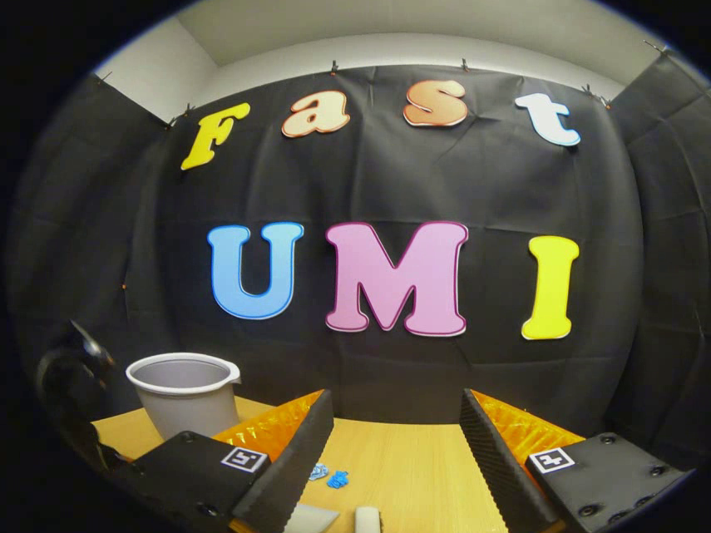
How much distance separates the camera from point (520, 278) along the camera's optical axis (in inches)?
21.95

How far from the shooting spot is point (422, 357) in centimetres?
60.4

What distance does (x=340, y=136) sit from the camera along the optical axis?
2.398 feet

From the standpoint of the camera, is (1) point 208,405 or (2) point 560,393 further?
(2) point 560,393

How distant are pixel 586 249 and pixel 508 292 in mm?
289

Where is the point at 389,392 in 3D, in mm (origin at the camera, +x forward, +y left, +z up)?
(619, -80, -373)

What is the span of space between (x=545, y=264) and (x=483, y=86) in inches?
29.80

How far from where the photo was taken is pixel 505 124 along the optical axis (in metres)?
0.617

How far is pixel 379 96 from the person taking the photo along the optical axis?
2.407 ft

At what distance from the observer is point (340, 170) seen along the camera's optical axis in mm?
713

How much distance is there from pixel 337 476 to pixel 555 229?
2.782ft

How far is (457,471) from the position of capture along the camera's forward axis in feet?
1.169

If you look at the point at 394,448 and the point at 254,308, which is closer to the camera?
the point at 394,448

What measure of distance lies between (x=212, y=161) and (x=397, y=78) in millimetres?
758

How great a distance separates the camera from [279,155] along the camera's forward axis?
0.768 m

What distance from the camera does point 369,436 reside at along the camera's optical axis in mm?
552

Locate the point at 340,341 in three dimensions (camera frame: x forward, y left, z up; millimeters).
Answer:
(662, 42, -219)

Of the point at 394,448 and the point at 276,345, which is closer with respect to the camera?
the point at 394,448

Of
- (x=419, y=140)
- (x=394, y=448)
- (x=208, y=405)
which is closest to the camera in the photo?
(x=208, y=405)

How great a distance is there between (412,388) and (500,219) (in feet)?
1.793

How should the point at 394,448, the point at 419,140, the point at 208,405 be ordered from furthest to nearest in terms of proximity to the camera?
the point at 419,140 > the point at 394,448 > the point at 208,405

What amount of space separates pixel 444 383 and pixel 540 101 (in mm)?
1134

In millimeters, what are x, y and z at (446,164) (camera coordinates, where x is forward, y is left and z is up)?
(640, -238, 320)
